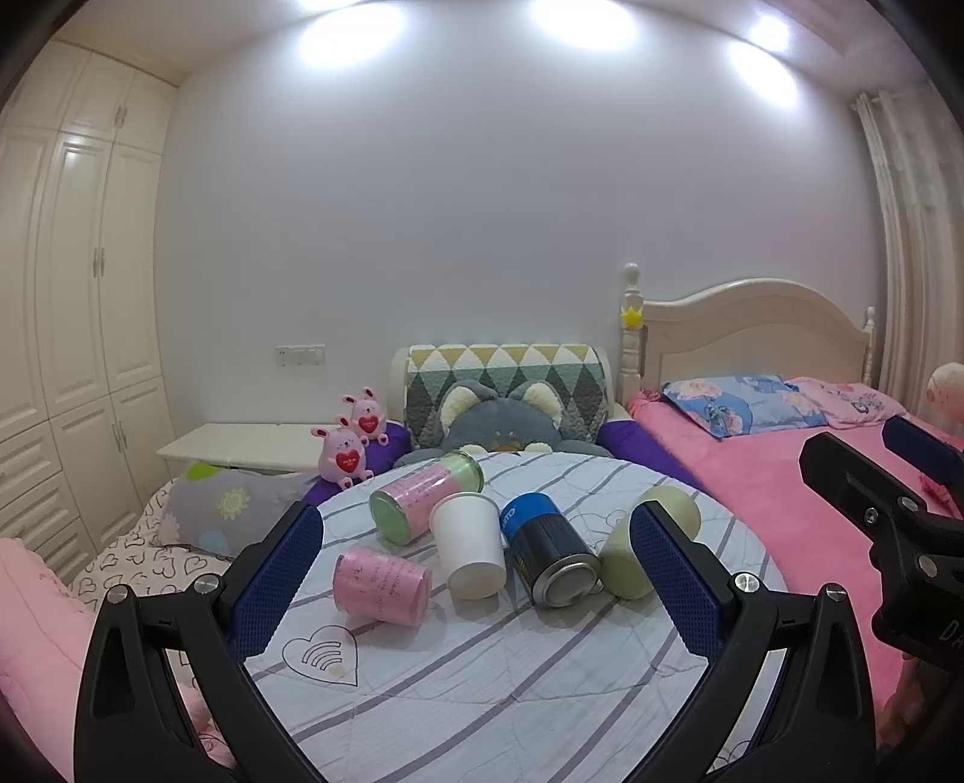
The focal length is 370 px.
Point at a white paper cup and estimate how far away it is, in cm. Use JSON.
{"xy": [470, 553], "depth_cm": 29.1}
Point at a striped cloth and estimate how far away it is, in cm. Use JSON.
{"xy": [482, 693], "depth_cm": 19.8}
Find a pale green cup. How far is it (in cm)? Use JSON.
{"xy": [623, 566], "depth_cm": 27.1}
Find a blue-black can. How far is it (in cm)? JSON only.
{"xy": [550, 558], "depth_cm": 27.5}
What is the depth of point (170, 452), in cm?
114.4
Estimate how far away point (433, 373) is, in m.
1.201
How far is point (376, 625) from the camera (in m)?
0.260
